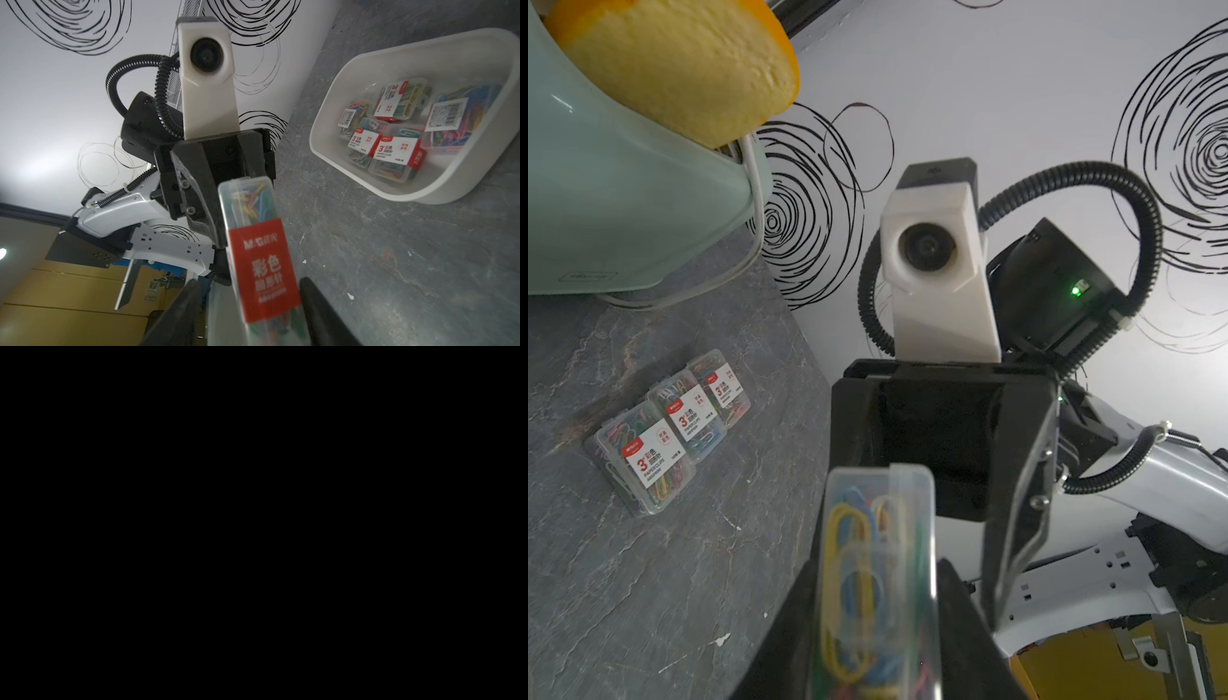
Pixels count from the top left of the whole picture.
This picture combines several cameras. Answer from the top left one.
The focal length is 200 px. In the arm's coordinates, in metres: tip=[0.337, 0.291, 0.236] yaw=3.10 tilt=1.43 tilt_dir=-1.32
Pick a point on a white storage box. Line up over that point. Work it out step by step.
White storage box: pixel (431, 191)
Spot straight below the gripper: (500, 326)
Offset right in the image ≈ 0.039 m (as if seen from straight overhead; perspective puts the point's pixel left of the landing spot)
Offset up in the image ≈ 0.083 m
Image right, in the arm's axes = (cos(yaw), sin(yaw)) = (cos(3.10), sin(3.10)) = (-0.999, 0.042)
Image up, in the arm's axes = (-sin(yaw), cos(yaw)) = (-0.042, -0.999)
Move = offset right · image right + offset up · image up = 0.039 · (-0.999, 0.042) + 0.083 · (-0.042, -0.999) = (-0.042, -0.081) m
New position = tip + move = (0.337, 0.291) + (-0.042, -0.081) = (0.295, 0.210) m
Distance to move = √((-0.042)² + (-0.081)²) = 0.091 m
Lined up already (within 0.02 m)? 0.091 ≥ 0.02, so no
